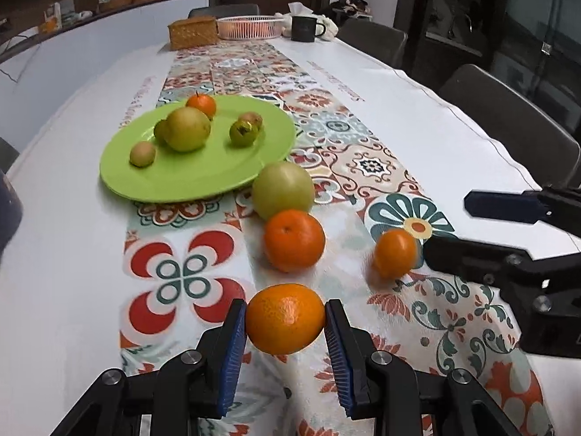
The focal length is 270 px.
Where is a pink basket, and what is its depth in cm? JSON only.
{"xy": [250, 26], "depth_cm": 70.7}
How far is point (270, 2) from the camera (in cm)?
167.5
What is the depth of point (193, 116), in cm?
24.5
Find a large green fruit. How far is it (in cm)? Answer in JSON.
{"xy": [283, 189], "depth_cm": 19.1}
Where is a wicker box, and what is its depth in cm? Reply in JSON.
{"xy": [192, 33], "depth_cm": 65.5}
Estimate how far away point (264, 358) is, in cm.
15.2
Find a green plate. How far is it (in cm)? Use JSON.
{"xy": [182, 178], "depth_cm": 24.2}
